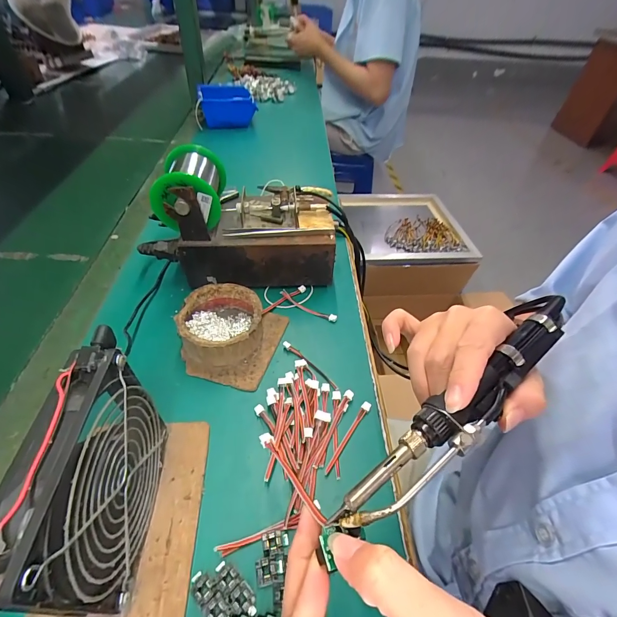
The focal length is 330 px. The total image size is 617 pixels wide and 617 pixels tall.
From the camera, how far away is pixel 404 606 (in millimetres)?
123

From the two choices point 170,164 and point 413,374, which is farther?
point 170,164

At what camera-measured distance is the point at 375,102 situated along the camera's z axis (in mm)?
1277

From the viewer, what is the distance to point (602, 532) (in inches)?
6.77

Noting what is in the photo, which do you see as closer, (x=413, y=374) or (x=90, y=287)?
(x=413, y=374)

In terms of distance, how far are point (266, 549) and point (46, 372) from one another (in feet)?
0.89

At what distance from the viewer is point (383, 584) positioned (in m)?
0.12

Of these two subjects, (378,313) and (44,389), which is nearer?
(44,389)

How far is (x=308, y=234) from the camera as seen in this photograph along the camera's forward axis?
38.6 cm

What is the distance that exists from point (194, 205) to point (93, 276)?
18.4 cm

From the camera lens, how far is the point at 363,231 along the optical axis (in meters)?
1.28

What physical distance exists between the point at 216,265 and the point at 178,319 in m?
0.09

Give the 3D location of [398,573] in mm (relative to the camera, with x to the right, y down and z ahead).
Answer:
(35, 102, 129)

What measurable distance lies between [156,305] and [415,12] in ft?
3.98

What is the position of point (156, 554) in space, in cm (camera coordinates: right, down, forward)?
(-10.5, 17.0, 23.1)

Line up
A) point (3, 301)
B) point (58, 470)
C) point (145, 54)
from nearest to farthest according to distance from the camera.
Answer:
point (58, 470) → point (3, 301) → point (145, 54)

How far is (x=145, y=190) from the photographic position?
1.867 ft

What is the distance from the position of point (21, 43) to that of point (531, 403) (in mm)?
1545

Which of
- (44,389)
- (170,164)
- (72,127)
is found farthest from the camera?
(72,127)

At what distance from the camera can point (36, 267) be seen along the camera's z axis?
45.6 cm

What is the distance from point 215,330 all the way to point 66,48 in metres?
1.25

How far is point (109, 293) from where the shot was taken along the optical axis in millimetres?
404

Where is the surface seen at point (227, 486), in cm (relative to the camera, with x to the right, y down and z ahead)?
(-6.5, 14.2, 26.6)
